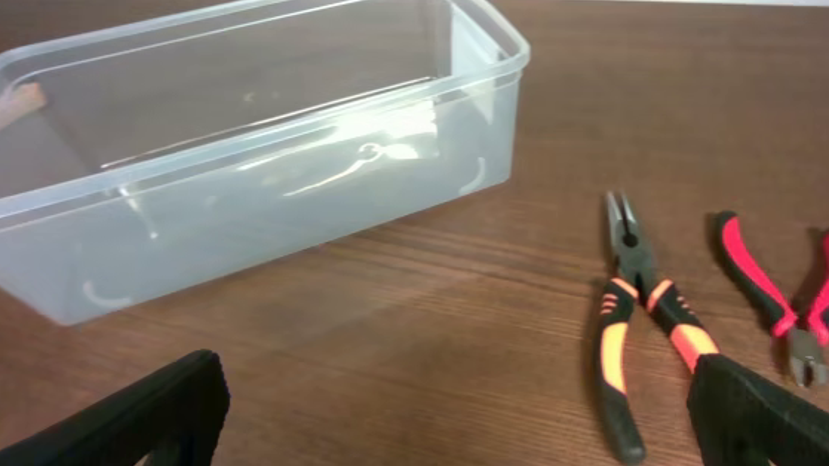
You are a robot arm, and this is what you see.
When pixel columns are numbered from the right, which object has the smaller column index, the red cutters at (752, 270) or the pliers at (613, 336)?
=> the red cutters
To give the pliers at (613, 336) more sideways clearance from the red cutters at (752, 270), which way should the pliers at (613, 336) be slid in the image, right or left?
=> left
